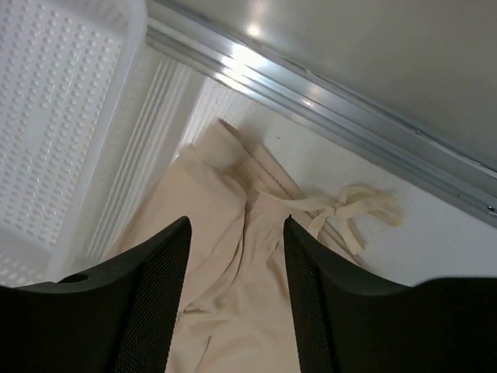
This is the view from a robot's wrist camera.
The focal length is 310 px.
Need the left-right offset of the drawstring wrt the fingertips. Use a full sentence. Relative to the jaws, the side-to-side position of the drawstring is 4.8 inches to the right.
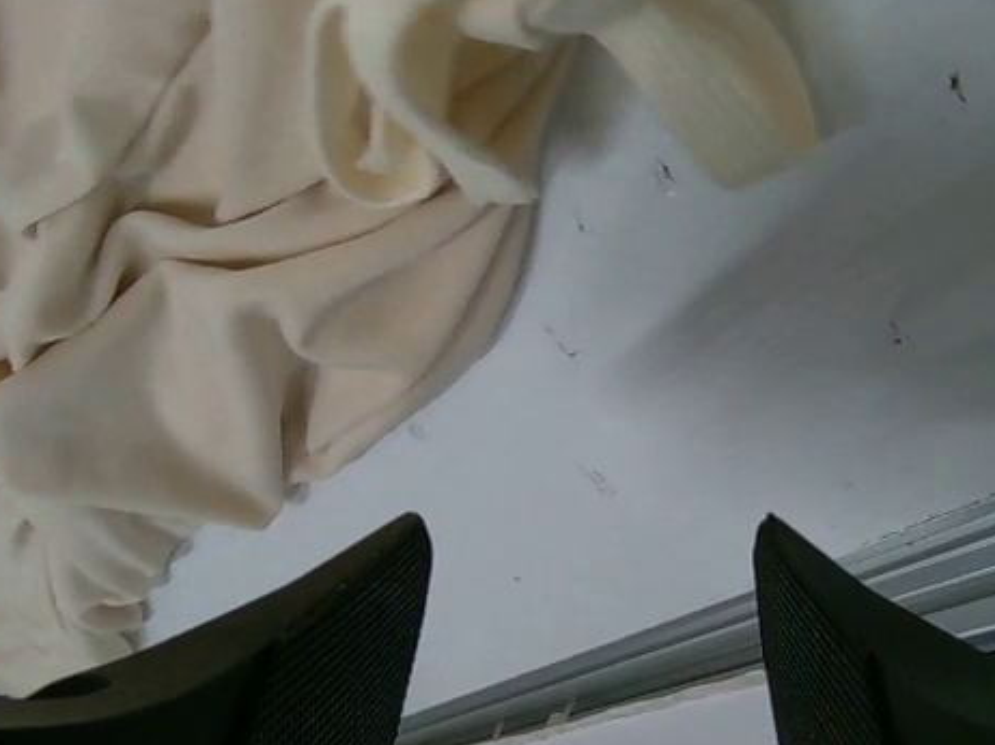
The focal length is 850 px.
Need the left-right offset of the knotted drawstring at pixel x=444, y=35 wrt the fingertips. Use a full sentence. Relative to the jaws, the side-to-side position of the knotted drawstring is 0.7 inches to the left.
